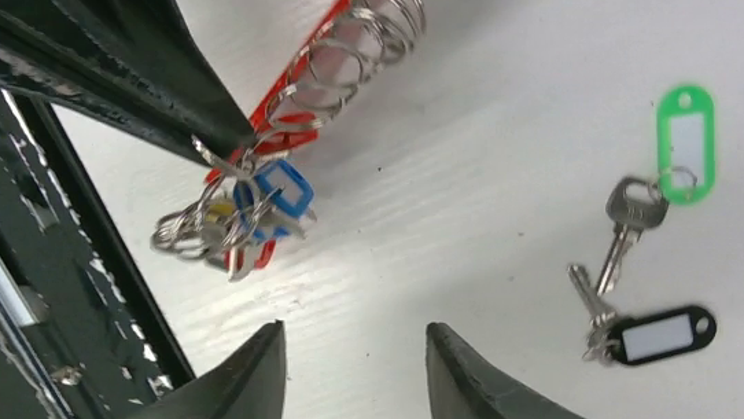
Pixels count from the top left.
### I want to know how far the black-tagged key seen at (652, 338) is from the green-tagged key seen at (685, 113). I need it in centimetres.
9.8

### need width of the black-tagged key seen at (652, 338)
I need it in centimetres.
2.0

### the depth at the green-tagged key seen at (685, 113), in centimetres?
21.8

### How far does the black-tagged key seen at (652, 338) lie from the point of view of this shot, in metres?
0.241

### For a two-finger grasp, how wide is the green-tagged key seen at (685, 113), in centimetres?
2.3

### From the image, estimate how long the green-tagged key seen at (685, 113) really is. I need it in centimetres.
4.8

